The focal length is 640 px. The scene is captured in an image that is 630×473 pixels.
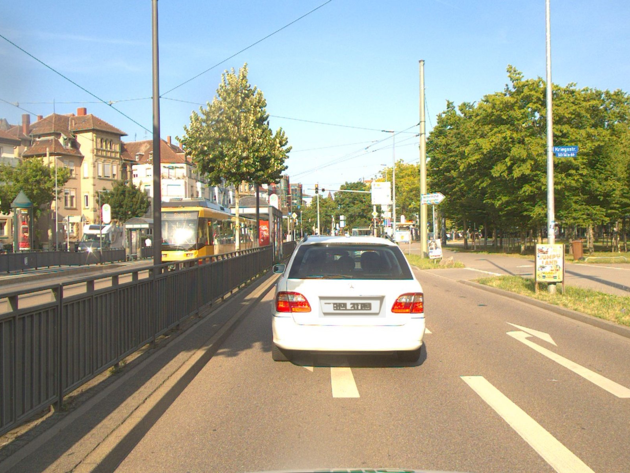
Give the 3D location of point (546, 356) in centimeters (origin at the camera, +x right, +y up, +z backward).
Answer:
(295, -145, -804)

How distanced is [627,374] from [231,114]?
1466 cm

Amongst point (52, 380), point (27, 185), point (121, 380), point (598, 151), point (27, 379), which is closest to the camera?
point (27, 379)

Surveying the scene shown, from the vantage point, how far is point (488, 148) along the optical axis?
110 ft

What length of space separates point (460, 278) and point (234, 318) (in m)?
13.5

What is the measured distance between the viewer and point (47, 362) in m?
4.75

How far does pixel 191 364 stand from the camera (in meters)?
7.00

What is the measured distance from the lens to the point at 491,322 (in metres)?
11.0

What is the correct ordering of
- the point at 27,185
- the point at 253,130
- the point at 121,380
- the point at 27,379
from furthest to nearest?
the point at 27,185, the point at 253,130, the point at 121,380, the point at 27,379

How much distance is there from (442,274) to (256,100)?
411 inches

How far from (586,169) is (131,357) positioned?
2969 centimetres

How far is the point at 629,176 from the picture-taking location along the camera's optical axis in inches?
1480

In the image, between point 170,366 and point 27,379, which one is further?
point 170,366

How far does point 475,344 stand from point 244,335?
345 cm

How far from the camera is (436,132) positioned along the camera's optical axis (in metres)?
52.3

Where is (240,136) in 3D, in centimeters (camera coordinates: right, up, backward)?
(-226, 287, -1931)

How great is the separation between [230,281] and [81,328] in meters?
9.31

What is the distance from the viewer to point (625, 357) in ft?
25.9

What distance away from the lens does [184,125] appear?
63.8 ft

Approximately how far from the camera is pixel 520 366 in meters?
7.38

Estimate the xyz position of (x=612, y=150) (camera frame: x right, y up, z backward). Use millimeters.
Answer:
(15826, 4339, -33421)

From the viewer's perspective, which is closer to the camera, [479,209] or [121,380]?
[121,380]

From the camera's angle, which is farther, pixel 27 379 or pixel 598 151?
pixel 598 151
